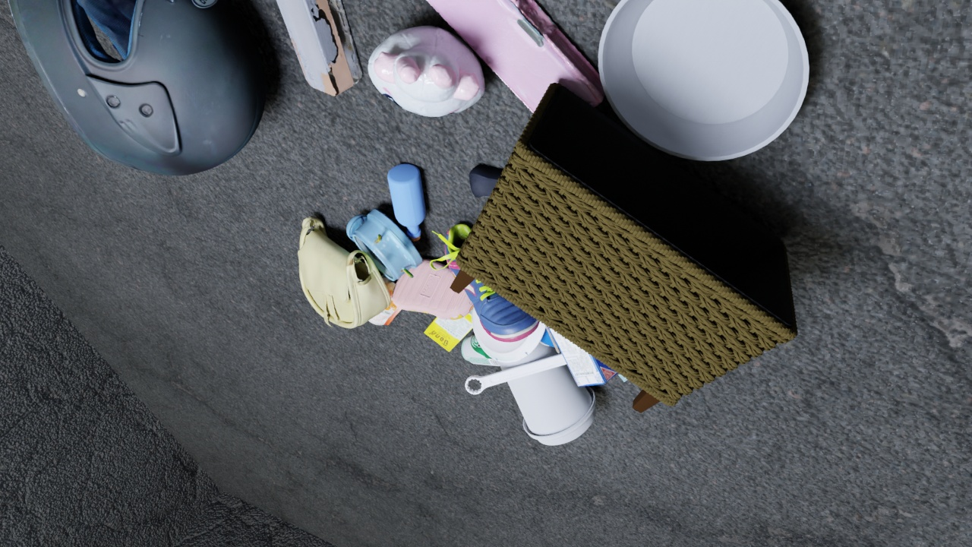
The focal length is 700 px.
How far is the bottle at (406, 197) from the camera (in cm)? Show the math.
Edges: (402, 163), (413, 240)
Actual size parallel to the image plane ≈ 11.7 cm
Size in the image = √((413 - 402)² + (240 - 163)²) = 78 px
Distance = focal length × actual size / size in the image = 700 × 11.7 / 78 = 105.0 cm
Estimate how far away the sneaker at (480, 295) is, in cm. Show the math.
Edges: (435, 231), (516, 340)
Actual size parallel to the image plane ≈ 19.0 cm
Size in the image = √((516 - 435)² + (340 - 231)²) = 136 px
Distance = focal length × actual size / size in the image = 700 × 19.0 / 136 = 97.8 cm
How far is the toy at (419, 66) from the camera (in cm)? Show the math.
Edges: (368, 71), (482, 71)
Actual size parallel to the image plane ≈ 13.0 cm
Size in the image = 482 - 368 = 114 px
Distance = focal length × actual size / size in the image = 700 × 13.0 / 114 = 79.8 cm
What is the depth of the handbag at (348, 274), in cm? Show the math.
Edges: (302, 221), (371, 318)
Actual size parallel to the image plane ≈ 20.7 cm
Size in the image = √((371 - 302)² + (318 - 221)²) = 119 px
Distance = focal length × actual size / size in the image = 700 × 20.7 / 119 = 121.8 cm
